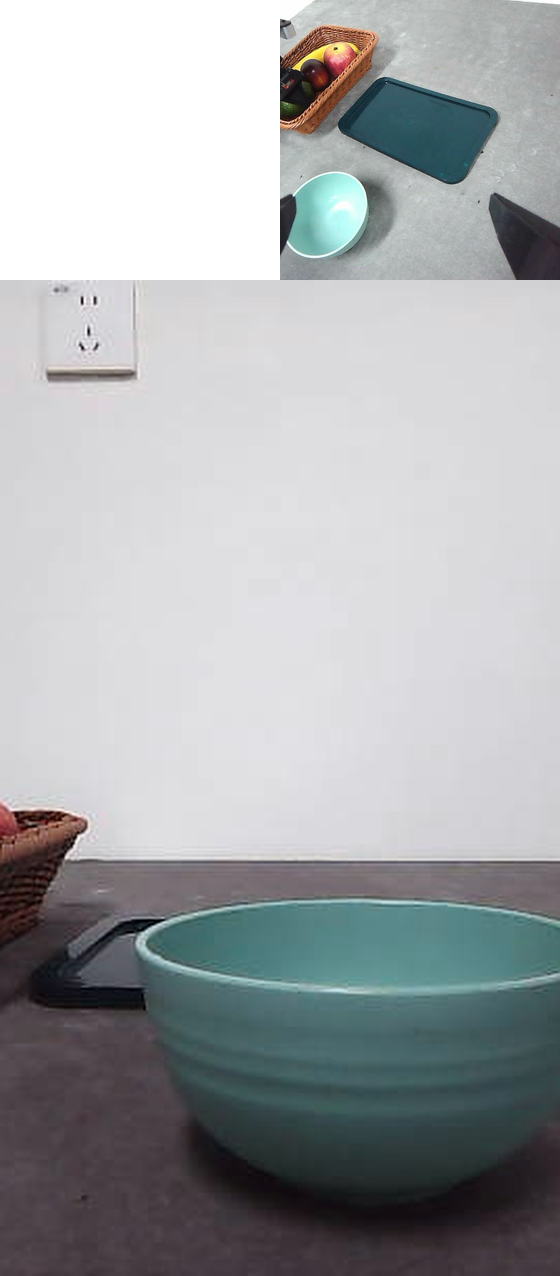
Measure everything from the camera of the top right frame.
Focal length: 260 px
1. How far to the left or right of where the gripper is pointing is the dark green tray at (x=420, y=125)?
Right 0.050 meters.
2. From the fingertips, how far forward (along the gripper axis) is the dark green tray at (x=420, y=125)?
0.348 meters.
